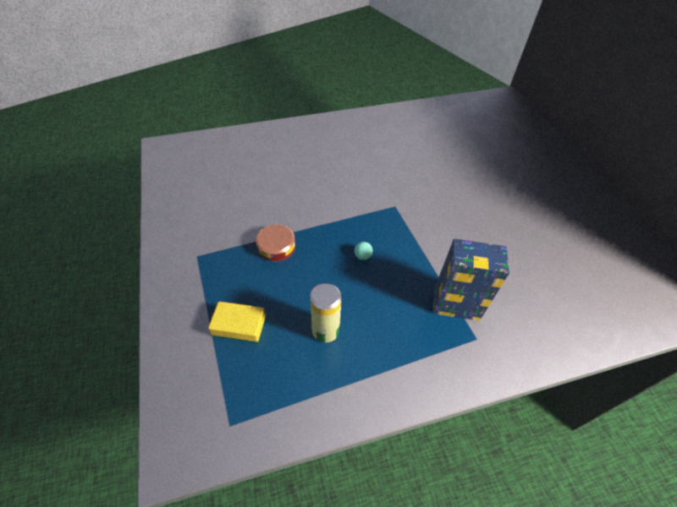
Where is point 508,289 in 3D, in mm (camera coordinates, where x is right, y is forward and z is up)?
(364, 880, -77)

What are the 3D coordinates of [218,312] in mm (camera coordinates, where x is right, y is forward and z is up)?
(-230, 788, -113)

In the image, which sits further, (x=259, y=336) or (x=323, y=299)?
(x=259, y=336)

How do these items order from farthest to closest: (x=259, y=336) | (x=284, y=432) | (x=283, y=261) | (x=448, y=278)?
(x=283, y=261), (x=259, y=336), (x=448, y=278), (x=284, y=432)

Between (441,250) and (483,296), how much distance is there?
20.2cm

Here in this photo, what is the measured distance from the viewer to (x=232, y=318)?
2.564 ft

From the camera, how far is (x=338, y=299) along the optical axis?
0.698 m

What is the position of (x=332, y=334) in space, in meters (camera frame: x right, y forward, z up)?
(-0.012, 0.767, -0.151)

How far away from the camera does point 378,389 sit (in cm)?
74.0

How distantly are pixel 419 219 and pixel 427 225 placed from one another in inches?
1.03

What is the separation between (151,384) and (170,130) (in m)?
2.073

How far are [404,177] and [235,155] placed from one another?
466 mm

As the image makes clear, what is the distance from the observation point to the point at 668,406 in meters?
1.512

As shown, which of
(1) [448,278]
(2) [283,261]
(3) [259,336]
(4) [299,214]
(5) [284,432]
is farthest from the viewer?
(4) [299,214]

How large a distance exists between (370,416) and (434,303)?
0.261 m

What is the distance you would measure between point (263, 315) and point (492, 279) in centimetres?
43.1

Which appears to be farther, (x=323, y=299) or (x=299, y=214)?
(x=299, y=214)

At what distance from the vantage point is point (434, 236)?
0.966 meters

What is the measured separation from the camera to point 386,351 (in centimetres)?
78.5

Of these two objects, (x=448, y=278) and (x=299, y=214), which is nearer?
(x=448, y=278)

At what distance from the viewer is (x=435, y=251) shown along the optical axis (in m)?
0.938

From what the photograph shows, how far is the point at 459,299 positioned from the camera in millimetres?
783

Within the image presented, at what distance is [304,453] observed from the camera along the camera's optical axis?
0.672 meters
